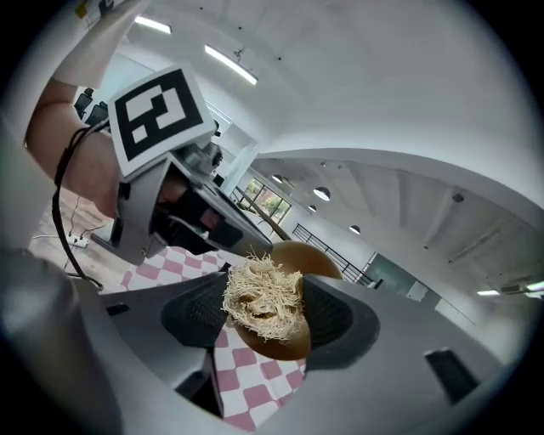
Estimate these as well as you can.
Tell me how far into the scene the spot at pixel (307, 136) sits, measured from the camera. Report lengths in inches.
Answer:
Approximately 77.9 inches.
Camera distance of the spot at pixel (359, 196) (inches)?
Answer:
181.1 inches or so.
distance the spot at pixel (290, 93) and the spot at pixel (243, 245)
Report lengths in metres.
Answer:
That's roughly 3.660 metres.
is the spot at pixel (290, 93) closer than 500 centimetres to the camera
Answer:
yes
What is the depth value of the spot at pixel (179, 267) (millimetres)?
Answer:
About 477 millimetres.
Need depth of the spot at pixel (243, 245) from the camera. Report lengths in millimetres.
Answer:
Roughly 114 millimetres.
